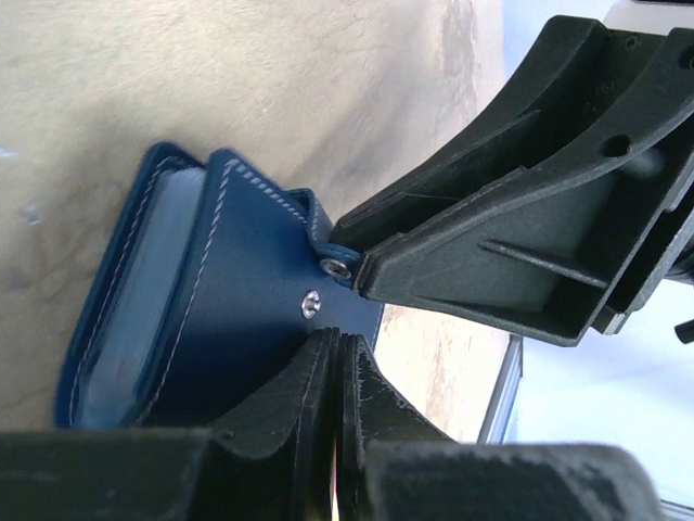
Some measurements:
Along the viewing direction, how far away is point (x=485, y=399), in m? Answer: approx. 0.526 metres
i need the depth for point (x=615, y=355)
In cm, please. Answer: approx. 61.4 centimetres
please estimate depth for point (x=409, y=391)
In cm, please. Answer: approx. 30.5 centimetres
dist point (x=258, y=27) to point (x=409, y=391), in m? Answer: approx. 0.233 metres
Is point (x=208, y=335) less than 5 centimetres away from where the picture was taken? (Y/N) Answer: N
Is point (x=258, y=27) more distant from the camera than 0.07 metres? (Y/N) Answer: Y
